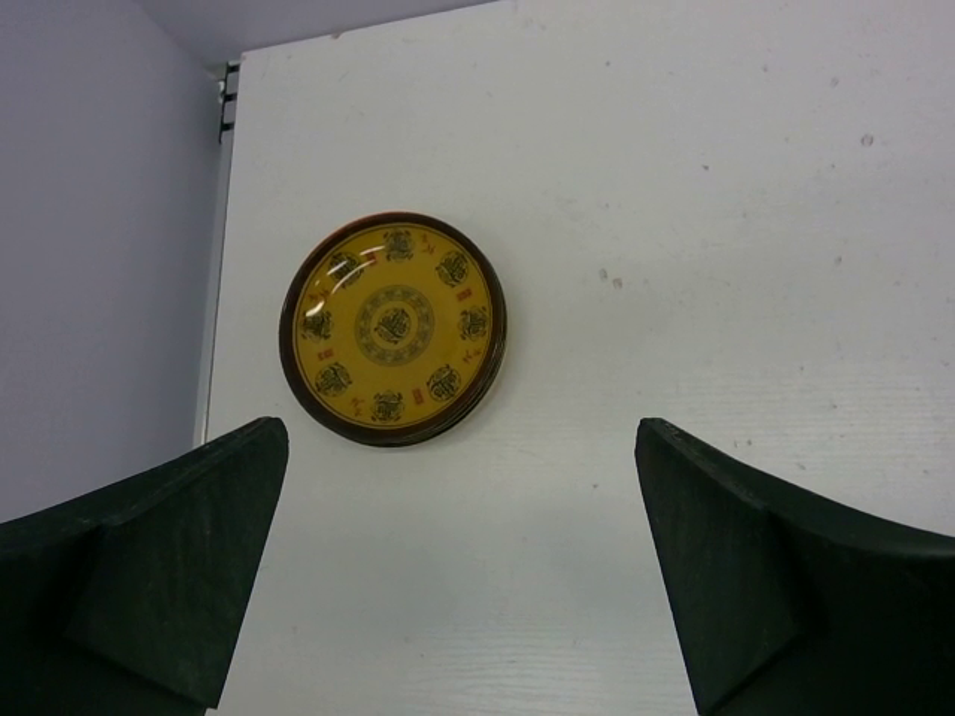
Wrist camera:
### left or right of the jaws: the yellow-centred plate at 394,328
left

### How far from the camera would you say the yellow-centred plate at 394,328 is? (Unit: cm)
roughly 37.9 cm

